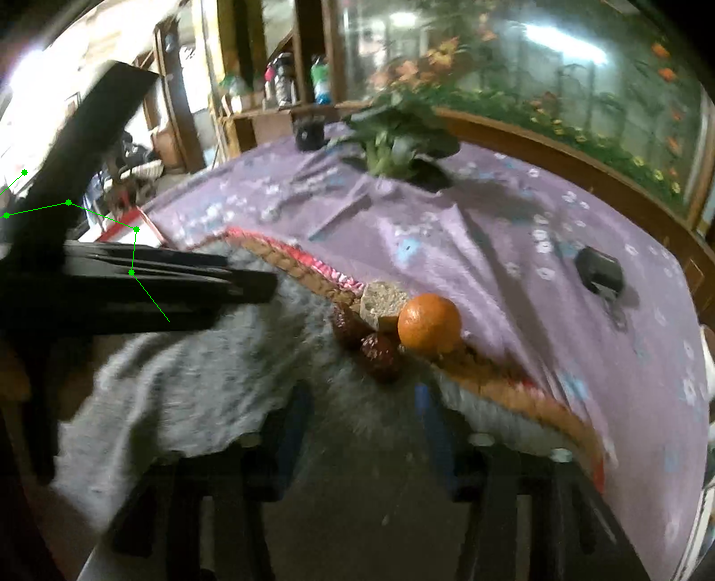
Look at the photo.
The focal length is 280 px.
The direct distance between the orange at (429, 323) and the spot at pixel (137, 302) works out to thirteen centimetres.
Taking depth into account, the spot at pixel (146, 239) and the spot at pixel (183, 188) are eighteen centimetres apart.
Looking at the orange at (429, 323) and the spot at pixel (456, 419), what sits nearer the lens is the spot at pixel (456, 419).
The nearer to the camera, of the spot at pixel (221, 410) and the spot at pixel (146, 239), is the spot at pixel (221, 410).
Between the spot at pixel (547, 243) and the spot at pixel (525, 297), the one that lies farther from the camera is the spot at pixel (547, 243).
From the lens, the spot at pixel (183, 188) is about thirty-nine centimetres away.
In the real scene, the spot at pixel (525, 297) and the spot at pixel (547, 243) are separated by ten centimetres, point to point.
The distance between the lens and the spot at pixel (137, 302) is seven centimetres.
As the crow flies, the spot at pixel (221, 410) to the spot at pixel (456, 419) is thirteen centimetres.
